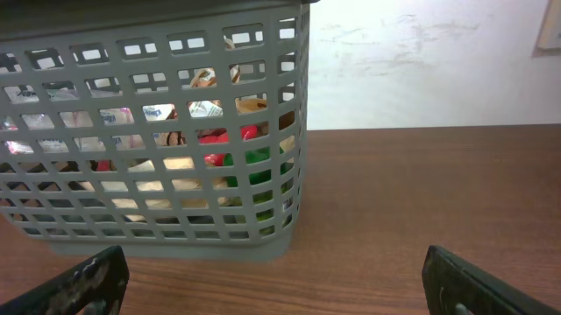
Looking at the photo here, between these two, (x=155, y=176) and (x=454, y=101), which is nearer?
(x=155, y=176)

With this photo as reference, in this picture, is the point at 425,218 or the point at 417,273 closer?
the point at 417,273

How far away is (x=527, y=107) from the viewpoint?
0.533 metres

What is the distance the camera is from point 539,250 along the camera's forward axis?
295mm

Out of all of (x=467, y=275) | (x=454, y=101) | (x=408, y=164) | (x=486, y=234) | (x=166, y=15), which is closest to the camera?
(x=467, y=275)

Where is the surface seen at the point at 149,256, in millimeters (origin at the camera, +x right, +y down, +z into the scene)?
(-155, 121, 342)

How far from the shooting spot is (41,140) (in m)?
0.251

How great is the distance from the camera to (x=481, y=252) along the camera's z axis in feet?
0.984

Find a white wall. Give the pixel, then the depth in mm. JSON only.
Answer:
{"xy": [421, 61], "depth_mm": 527}

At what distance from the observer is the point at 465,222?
1.116 ft

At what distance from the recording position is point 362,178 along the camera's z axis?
0.445 meters

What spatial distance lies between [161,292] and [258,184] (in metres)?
0.164

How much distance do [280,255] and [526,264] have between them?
24.9 cm

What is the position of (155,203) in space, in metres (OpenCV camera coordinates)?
(-0.119, 0.046, 0.277)

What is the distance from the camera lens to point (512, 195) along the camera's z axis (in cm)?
37.4

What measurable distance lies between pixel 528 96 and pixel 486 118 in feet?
0.236

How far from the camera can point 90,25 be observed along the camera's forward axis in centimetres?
17.7

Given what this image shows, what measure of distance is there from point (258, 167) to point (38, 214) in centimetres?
25.7
